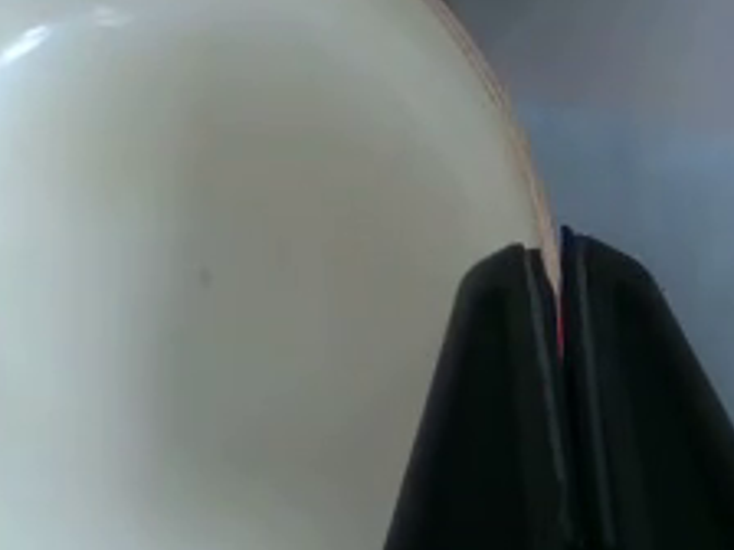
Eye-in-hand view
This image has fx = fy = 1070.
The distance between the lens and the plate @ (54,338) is 18 centimeters.
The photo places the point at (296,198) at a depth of 17 centimeters.
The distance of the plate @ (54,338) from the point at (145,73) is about 5 centimeters.
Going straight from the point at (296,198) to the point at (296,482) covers 4 centimeters.
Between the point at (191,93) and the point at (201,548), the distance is 7 centimeters.
